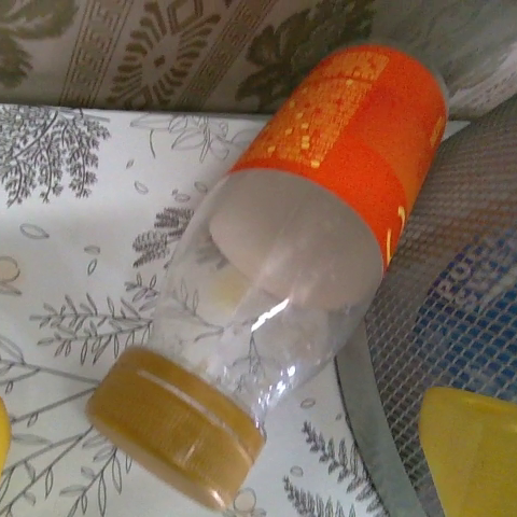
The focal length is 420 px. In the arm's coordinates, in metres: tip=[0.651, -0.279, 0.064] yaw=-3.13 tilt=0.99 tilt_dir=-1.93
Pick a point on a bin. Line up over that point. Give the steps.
Bin: pixel (469, 290)
Going straight down, the gripper lands at: (211, 412)
Offset right in the picture ≈ 0.074 m
Offset up in the picture ≈ 0.034 m
Picture right, in the arm's axes = (cos(yaw), sin(yaw)) = (cos(-3.13), sin(-3.13)) = (-1.000, -0.012)
Picture up, in the arm's axes = (-sin(yaw), cos(yaw)) = (0.012, -1.000)
Move = offset right * picture right + offset up * picture up = 0.074 * (-1.000, -0.012) + 0.034 * (0.012, -1.000) = (-0.074, -0.035) m
Target = tip + move = (0.651, -0.279) + (-0.074, -0.035) = (0.577, -0.314) m
Distance to move = sqrt((-0.074)^2 + (-0.035)^2) = 0.082 m
Lined up already (within 0.02 m)? 0.082 >= 0.02, so no
